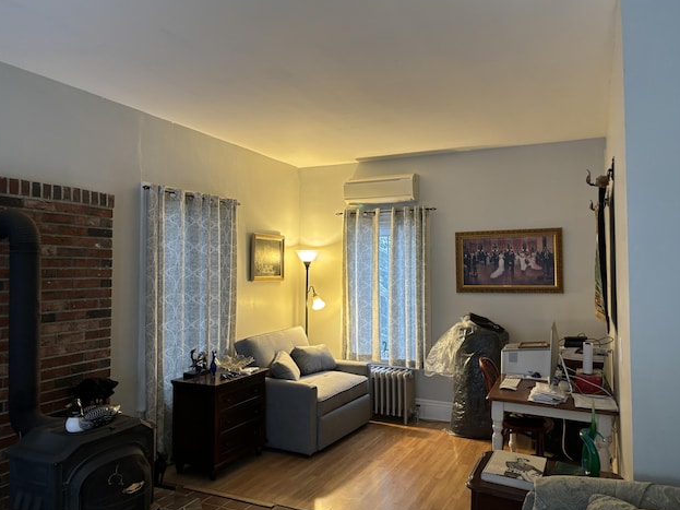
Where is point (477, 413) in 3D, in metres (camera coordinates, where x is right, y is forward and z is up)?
(1.23, 4.48, -1.41)

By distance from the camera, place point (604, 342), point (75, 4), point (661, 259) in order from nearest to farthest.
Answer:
point (661, 259) → point (75, 4) → point (604, 342)

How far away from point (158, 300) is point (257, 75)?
182cm

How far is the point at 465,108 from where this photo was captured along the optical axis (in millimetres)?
3643

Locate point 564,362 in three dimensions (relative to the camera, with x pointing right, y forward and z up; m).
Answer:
(1.65, 3.68, -0.79)

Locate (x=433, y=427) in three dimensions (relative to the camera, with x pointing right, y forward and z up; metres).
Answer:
(0.91, 4.85, -1.67)

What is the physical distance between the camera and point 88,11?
227 cm

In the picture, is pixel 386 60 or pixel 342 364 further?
pixel 342 364

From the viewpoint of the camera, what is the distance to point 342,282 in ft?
18.0

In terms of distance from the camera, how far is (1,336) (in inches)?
109

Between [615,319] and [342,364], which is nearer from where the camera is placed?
[615,319]

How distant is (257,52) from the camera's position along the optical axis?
8.86 ft

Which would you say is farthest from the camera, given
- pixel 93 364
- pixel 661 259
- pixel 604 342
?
pixel 604 342

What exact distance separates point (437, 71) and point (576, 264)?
253cm

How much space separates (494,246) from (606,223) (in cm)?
158

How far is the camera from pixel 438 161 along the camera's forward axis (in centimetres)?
515

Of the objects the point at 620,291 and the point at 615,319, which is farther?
the point at 615,319

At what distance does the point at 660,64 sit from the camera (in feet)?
6.18

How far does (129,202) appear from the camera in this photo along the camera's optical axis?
3647 mm

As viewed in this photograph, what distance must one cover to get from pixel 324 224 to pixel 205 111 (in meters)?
2.25

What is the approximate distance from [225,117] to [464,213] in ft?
8.25

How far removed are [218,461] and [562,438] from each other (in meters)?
2.67

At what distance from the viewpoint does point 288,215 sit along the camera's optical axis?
5.63 metres
